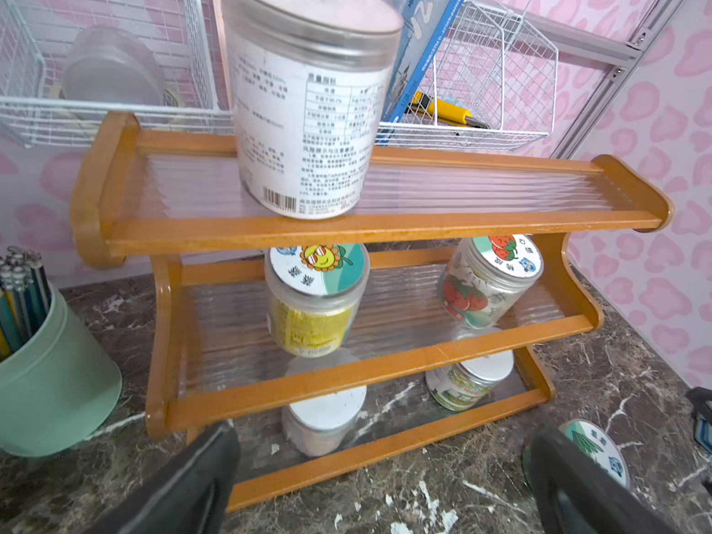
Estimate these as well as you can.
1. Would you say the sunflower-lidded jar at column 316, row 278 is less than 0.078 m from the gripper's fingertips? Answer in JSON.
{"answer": false}
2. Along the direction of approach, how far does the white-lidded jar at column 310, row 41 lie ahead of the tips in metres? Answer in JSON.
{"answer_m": 0.086}
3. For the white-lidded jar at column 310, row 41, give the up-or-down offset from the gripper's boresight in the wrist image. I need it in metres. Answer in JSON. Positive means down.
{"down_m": -0.107}
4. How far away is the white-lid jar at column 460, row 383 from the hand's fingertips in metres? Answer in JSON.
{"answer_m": 0.315}
